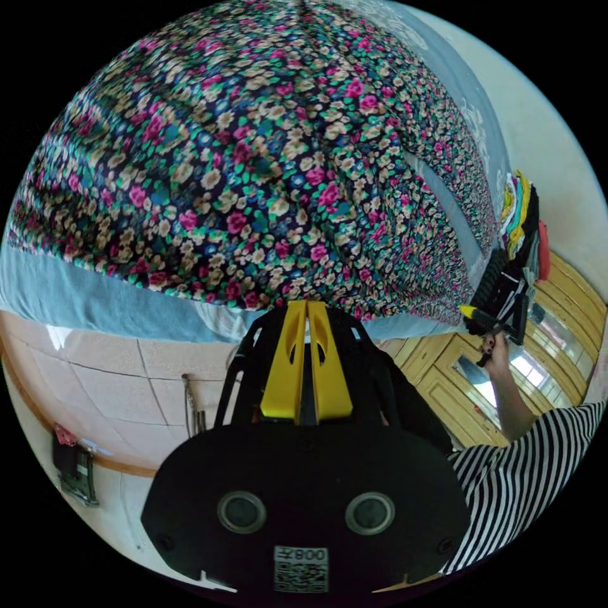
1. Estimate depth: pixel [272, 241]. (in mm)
206 millimeters
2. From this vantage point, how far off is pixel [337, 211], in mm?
216 millimeters
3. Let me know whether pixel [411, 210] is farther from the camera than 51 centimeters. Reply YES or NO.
NO
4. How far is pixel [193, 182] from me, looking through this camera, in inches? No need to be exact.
5 inches
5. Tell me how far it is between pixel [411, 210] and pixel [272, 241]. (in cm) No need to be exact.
27 centimeters
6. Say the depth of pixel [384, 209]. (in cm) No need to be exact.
24 centimeters
